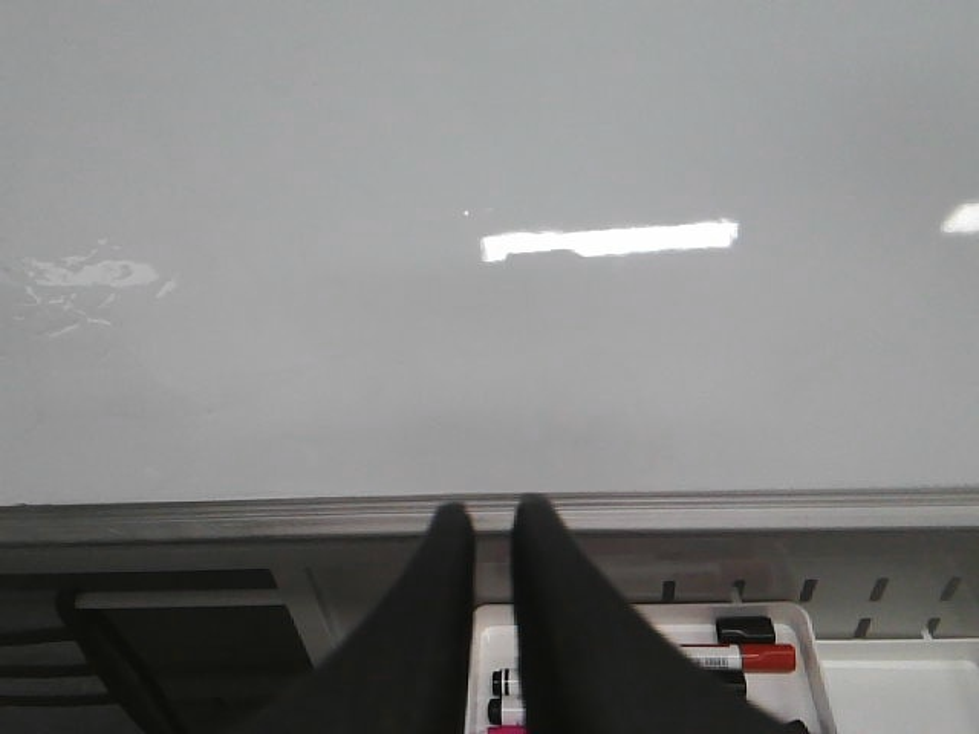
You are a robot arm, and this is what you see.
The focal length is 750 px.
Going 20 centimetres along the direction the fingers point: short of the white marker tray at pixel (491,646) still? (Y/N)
Y.

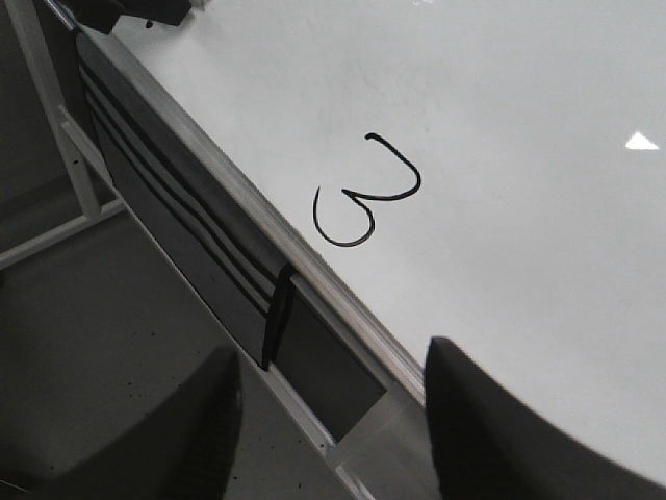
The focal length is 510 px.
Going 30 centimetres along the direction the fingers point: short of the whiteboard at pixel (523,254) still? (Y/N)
N.

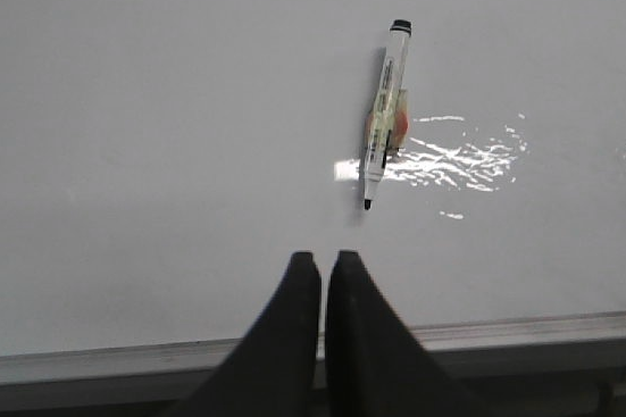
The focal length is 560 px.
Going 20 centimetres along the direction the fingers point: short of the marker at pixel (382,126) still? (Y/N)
Y.

